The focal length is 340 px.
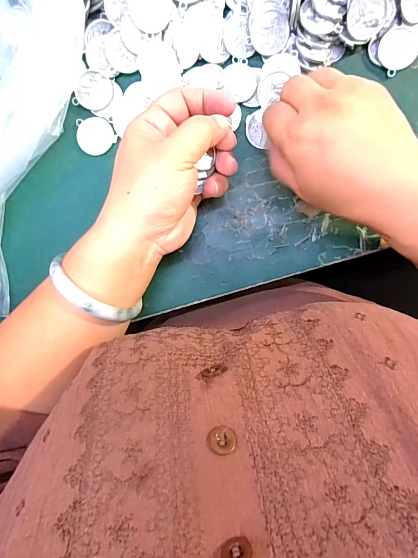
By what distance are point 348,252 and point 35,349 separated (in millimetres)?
244

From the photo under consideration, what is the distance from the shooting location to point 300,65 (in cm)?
25.9

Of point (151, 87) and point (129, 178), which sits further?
point (151, 87)

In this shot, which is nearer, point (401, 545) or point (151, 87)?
point (401, 545)

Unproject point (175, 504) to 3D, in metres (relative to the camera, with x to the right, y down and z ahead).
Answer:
(-0.014, 0.094, 0.143)

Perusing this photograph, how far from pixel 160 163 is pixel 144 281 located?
0.082m

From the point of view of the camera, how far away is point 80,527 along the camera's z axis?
0.139 metres

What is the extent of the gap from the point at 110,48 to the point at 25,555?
0.314m

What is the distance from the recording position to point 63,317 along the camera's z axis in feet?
0.734

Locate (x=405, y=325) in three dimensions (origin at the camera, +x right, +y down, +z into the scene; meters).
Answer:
(0.113, 0.027, 0.196)

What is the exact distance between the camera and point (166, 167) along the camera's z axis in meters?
0.198

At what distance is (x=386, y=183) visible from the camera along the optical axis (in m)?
0.196

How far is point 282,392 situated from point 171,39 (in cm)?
26.6

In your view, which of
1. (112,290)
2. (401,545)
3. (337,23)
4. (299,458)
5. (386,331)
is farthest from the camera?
(337,23)

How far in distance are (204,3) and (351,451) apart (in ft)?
1.016

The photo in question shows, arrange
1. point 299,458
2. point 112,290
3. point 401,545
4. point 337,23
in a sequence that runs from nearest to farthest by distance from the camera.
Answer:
point 401,545 < point 299,458 < point 112,290 < point 337,23

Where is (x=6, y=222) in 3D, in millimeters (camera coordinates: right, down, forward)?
(-167, -47, 282)

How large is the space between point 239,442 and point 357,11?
0.973 ft

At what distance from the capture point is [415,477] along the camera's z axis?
142 millimetres

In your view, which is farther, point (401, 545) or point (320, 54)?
point (320, 54)

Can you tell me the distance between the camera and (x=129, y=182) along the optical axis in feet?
0.663

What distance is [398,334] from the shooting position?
18.9 cm

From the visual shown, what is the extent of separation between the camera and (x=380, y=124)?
200mm
